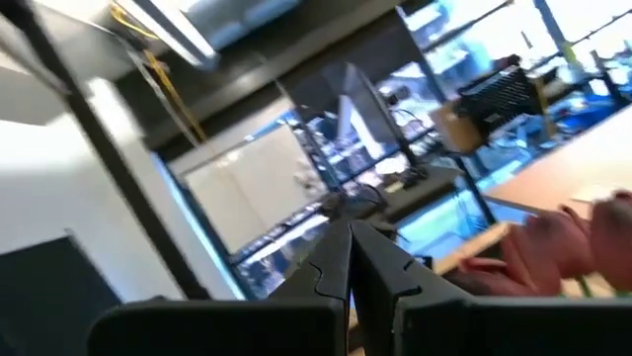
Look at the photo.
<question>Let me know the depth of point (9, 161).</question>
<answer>2.610 meters.</answer>
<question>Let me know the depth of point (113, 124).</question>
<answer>3.308 meters.</answer>
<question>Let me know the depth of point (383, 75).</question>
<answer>3.730 meters.</answer>
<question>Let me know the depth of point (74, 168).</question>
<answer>3.193 meters.</answer>
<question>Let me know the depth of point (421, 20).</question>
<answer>3.785 meters.</answer>
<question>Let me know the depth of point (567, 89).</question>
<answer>2.358 meters.</answer>
